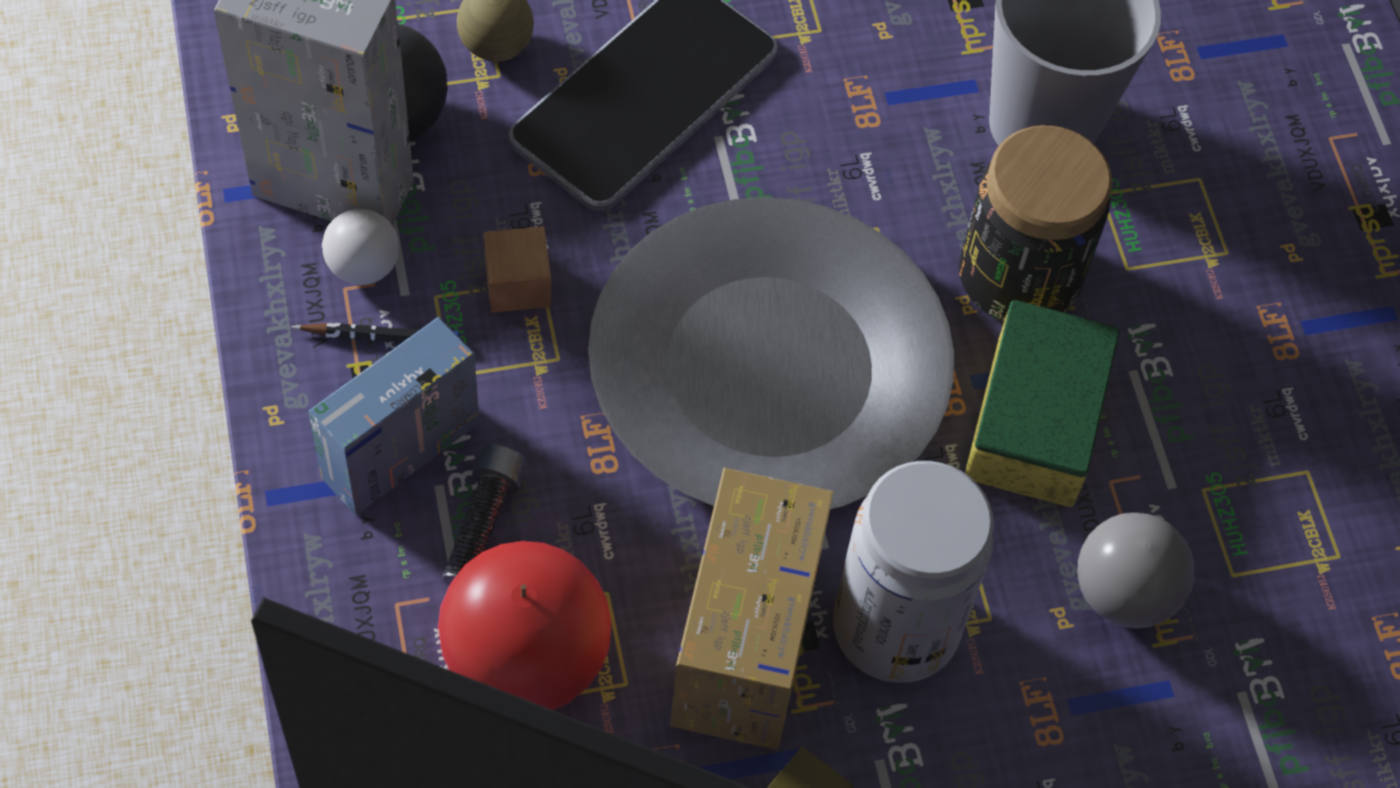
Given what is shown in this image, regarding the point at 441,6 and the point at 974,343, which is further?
the point at 441,6

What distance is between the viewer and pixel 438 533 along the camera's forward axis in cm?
120.5

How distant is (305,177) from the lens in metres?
1.260

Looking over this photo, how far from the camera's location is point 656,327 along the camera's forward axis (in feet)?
4.134

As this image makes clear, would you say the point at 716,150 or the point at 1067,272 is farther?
the point at 716,150

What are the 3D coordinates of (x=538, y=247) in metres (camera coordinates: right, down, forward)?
(-0.084, -0.077, 1.252)

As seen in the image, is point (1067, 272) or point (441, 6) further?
point (441, 6)

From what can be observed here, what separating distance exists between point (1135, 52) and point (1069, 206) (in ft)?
0.418

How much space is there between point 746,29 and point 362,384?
0.339 meters

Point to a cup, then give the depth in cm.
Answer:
(1069, 46), 132.9 cm

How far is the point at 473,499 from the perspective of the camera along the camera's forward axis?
119.6 cm

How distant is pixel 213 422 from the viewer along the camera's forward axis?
2.028m

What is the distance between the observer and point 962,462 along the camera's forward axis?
1239mm

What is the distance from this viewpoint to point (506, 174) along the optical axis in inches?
51.60

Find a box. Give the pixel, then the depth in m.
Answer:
[319,102], 1.193 m

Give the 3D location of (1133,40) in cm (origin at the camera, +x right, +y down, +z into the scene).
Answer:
(23.2, -18.9, 128.3)

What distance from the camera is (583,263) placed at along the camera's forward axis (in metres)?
1.286

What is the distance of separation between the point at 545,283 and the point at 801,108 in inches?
7.67

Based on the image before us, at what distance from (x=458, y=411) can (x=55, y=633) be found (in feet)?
2.776
